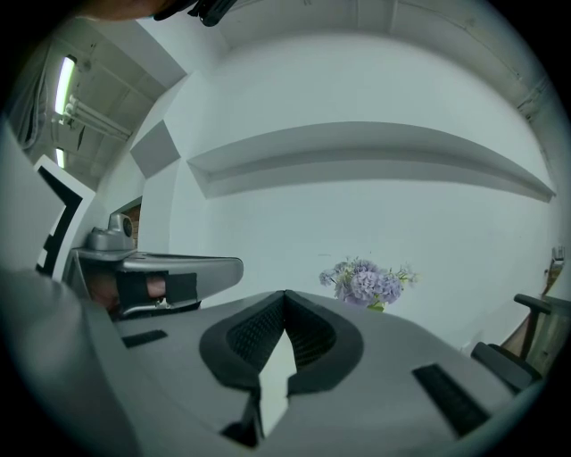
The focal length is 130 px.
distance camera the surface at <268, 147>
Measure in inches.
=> Around 20.4 inches
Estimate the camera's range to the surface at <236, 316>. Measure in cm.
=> Around 6.8 centimeters
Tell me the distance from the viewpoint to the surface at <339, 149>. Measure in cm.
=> Around 52.5 centimeters
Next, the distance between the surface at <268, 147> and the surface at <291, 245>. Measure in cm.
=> Around 42.1 centimeters
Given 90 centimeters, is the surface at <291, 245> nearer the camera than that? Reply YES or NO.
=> YES
